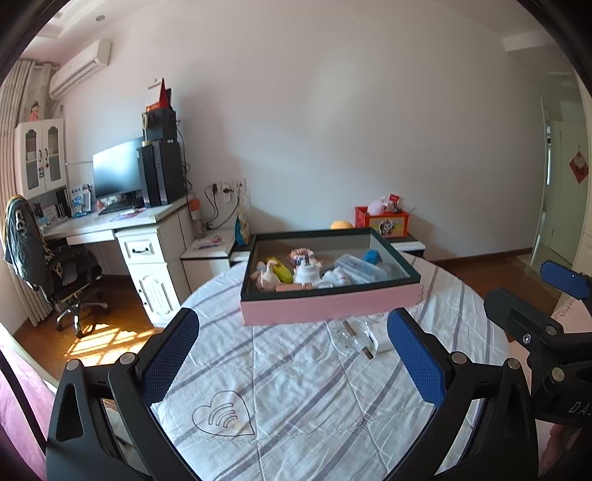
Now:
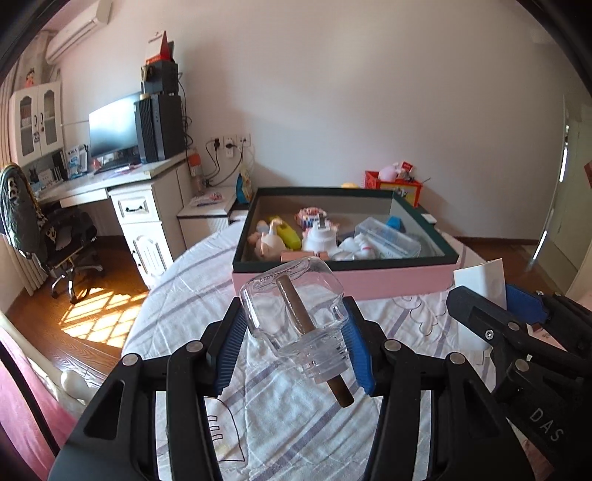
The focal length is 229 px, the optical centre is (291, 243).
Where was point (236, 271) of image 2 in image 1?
[243, 300]
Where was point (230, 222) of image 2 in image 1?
[231, 263]
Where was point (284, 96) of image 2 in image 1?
[275, 142]
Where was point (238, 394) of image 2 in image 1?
[248, 387]
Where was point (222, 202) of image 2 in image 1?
[223, 244]
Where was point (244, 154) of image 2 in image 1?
[241, 199]
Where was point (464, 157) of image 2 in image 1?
[449, 181]
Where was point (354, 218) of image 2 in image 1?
[337, 254]
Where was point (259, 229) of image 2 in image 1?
[258, 268]
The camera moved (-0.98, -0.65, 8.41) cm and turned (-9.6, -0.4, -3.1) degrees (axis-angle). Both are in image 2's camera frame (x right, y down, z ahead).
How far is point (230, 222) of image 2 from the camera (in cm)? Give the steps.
Match in image 1: (231, 263)
Lens distortion: small
Corrected for the turn = (231, 263) rotated by (9.6, 0.4, 3.1) degrees = (233, 221)
Shift in x = 233 - 230 = 3 px, too small to triangulate
Depth by eye: about 116.2 cm
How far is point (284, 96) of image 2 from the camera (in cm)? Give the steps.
Match in image 1: (275, 142)
Lens distortion: too large to triangulate
Depth by eye: about 112.9 cm
